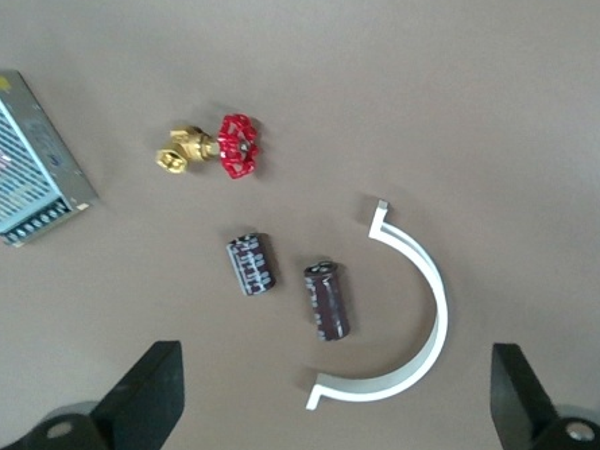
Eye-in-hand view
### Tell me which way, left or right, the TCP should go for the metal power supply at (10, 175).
left

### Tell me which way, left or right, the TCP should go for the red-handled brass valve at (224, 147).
left

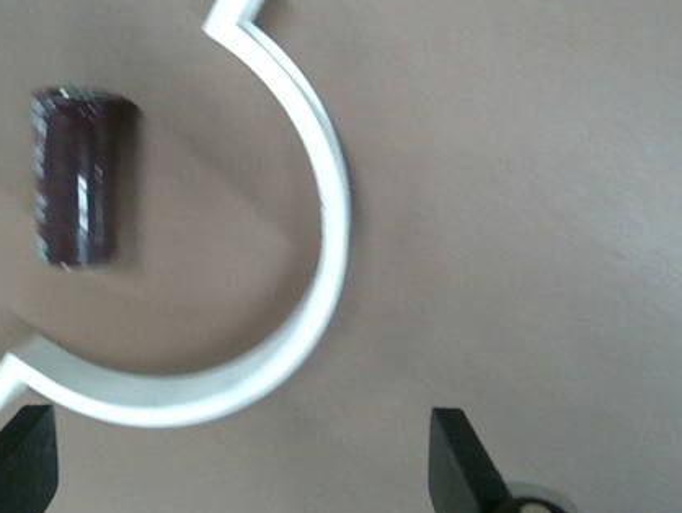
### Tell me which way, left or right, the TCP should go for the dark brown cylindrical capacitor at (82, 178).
left

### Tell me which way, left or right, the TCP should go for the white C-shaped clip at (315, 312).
right

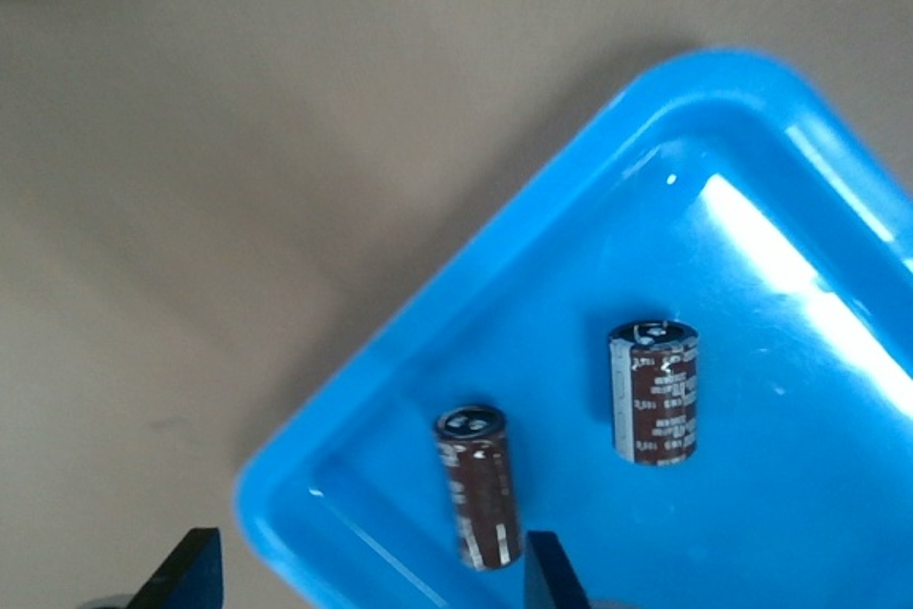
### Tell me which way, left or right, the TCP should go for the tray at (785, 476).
right

